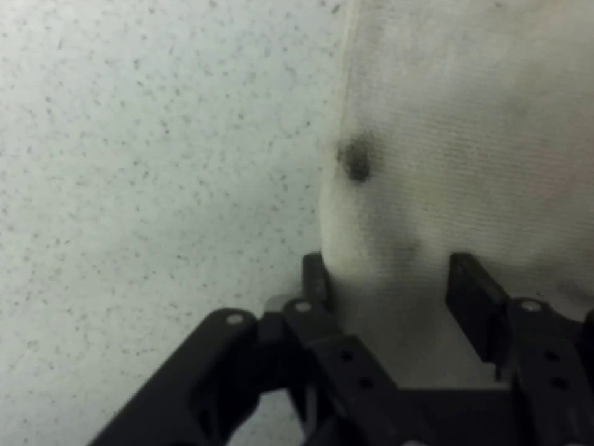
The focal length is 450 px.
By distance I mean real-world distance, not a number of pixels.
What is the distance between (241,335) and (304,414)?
0.028 meters

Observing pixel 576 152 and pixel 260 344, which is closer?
pixel 260 344

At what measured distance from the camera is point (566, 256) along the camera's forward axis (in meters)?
0.165

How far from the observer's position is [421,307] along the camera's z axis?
0.172 metres

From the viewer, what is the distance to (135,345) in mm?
185

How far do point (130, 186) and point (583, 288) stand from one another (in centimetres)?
17.0

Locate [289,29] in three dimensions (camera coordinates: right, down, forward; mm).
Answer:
(-2, -61, 143)

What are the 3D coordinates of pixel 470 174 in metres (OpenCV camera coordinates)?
(0.061, -0.017, 0.158)

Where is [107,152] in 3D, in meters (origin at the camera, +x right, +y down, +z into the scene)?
(-0.066, -0.024, 0.158)

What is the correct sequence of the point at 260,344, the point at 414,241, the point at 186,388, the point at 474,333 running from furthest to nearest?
1. the point at 414,241
2. the point at 474,333
3. the point at 260,344
4. the point at 186,388

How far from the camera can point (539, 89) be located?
0.149 meters

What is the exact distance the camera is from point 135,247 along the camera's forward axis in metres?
0.170

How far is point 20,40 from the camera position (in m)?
0.145

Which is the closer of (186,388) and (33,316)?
(186,388)

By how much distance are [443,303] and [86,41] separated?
0.154 m

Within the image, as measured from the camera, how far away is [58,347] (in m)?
0.185

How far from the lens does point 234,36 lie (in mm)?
144

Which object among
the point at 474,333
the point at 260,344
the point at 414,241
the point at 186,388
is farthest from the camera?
the point at 414,241

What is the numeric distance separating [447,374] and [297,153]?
0.105 m

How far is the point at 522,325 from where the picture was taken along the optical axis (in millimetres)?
113

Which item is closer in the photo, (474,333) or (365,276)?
(474,333)

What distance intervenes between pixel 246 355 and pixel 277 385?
15mm

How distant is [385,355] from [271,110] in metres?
0.101
